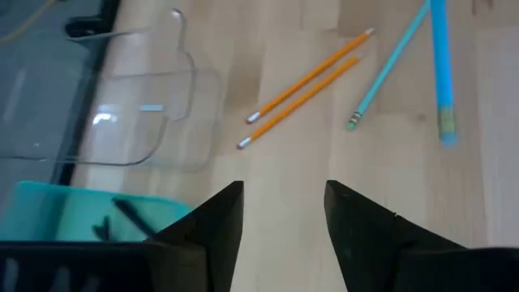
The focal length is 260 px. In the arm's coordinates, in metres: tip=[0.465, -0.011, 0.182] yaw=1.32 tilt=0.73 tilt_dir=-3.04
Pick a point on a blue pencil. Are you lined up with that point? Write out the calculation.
Blue pencil: pixel (443, 94)
Spot straight below the gripper: (324, 220)
Gap right in the picture: about 0.132 m
Gap up in the picture: about 0.123 m
Picture right, in the arm's axes = (cos(yaw), sin(yaw)) = (cos(1.32), sin(1.32)) = (0.248, 0.969)
Picture up, in the arm's axes = (-sin(yaw), cos(yaw)) = (-0.969, 0.248)
Move = gap right * picture right + gap up * picture up = 0.132 * (0.248, 0.969) + 0.123 * (-0.969, 0.248) = (-0.086, 0.158) m
New position = tip + move = (0.465, -0.011) + (-0.086, 0.158) = (0.379, 0.147) m
Length of the move = sqrt((-0.086)^2 + 0.158^2) = 0.180 m
Lined up (within 0.02 m)? 0.180 >= 0.02, so no
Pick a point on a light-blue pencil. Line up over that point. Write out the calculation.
Light-blue pencil: pixel (422, 12)
Spot straight below the gripper: (324, 220)
Gap right in the picture: about 0.129 m
Gap up in the picture: about 0.226 m
Picture right, in the arm's axes = (cos(yaw), sin(yaw)) = (cos(1.32), sin(1.32)) = (0.248, 0.969)
Picture up, in the arm's axes = (-sin(yaw), cos(yaw)) = (-0.969, 0.248)
Move = gap right * picture right + gap up * picture up = 0.129 * (0.248, 0.969) + 0.226 * (-0.969, 0.248) = (-0.187, 0.181) m
New position = tip + move = (0.465, -0.011) + (-0.187, 0.181) = (0.278, 0.170) m
Length of the move = sqrt((-0.187)^2 + 0.181^2) = 0.260 m
Already lined up (within 0.02 m)? 0.260 >= 0.02, so no
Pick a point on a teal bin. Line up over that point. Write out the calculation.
Teal bin: pixel (51, 213)
Spot straight below the gripper: (324, 220)
Gap right in the picture: about -0.379 m
Gap up in the picture: about 0.014 m
Picture right, in the arm's axes = (cos(yaw), sin(yaw)) = (cos(1.32), sin(1.32)) = (0.248, 0.969)
Picture up, in the arm's axes = (-sin(yaw), cos(yaw)) = (-0.969, 0.248)
Move = gap right * picture right + gap up * picture up = -0.379 * (0.248, 0.969) + 0.014 * (-0.969, 0.248) = (-0.108, -0.364) m
New position = tip + move = (0.465, -0.011) + (-0.108, -0.364) = (0.357, -0.375) m
Length of the move = sqrt((-0.108)^2 + (-0.364)^2) = 0.380 m
Already lined up (within 0.02 m)? 0.380 >= 0.02, so no
